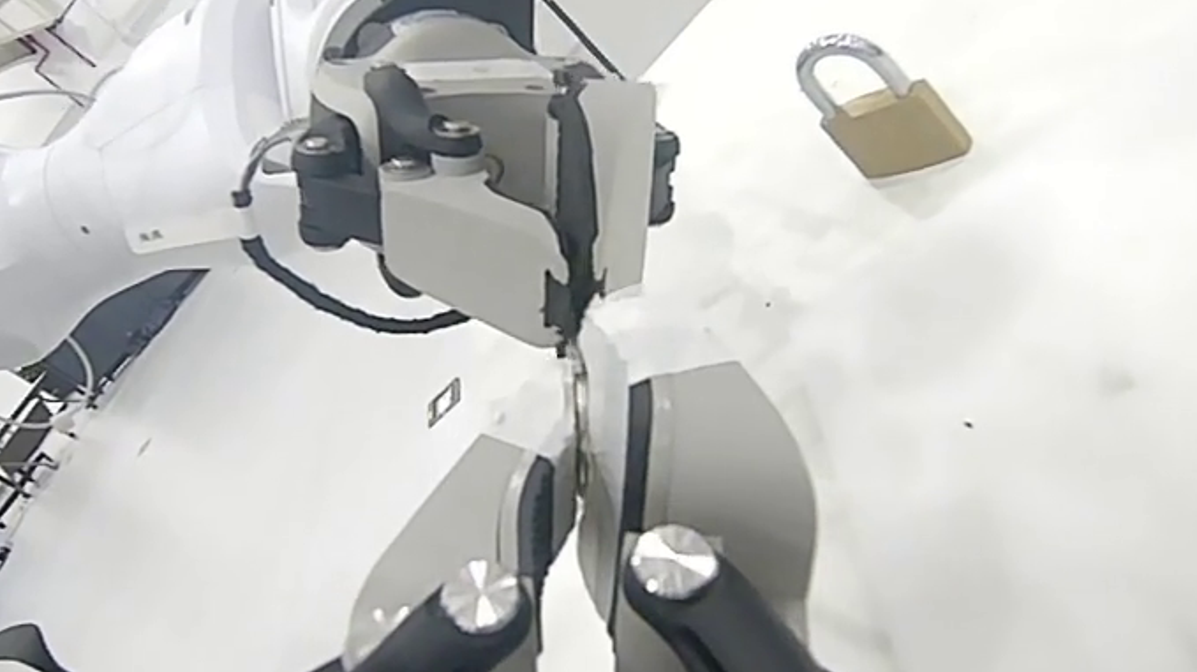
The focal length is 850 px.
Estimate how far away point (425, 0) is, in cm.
24.6
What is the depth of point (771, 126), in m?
0.418
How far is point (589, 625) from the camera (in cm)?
30.7
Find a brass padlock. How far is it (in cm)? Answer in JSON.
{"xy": [901, 127], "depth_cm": 31.1}
